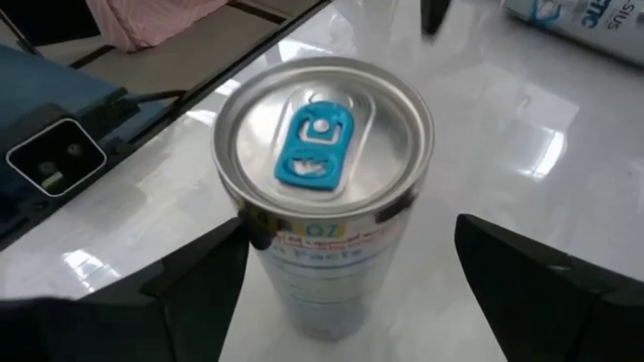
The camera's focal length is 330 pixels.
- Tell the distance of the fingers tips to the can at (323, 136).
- 0.039 metres
